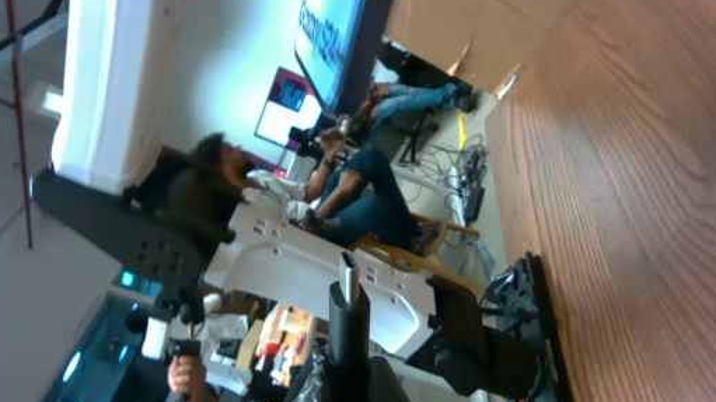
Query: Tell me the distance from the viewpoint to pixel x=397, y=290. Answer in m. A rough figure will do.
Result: 0.39 m.
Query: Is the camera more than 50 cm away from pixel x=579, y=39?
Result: Yes.
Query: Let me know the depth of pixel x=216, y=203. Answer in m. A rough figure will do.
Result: 0.36 m.
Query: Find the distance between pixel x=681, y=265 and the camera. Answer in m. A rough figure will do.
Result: 0.38 m.
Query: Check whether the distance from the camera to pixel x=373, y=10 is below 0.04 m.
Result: No.
